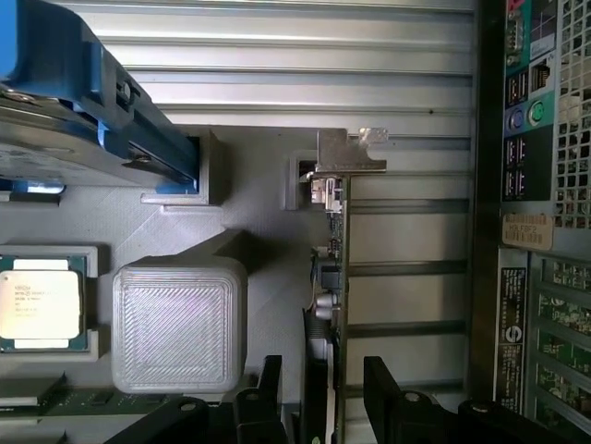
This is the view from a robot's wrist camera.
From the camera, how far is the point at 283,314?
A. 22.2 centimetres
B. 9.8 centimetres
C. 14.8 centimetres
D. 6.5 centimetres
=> A.
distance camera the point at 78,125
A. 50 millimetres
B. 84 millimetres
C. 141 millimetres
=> B.
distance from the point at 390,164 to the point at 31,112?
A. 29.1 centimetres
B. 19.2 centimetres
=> B.
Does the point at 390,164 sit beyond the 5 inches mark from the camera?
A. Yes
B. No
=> A.
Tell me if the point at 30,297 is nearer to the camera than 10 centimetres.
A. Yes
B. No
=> B.
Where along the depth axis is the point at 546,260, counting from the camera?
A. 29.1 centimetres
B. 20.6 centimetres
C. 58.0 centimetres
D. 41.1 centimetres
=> B.
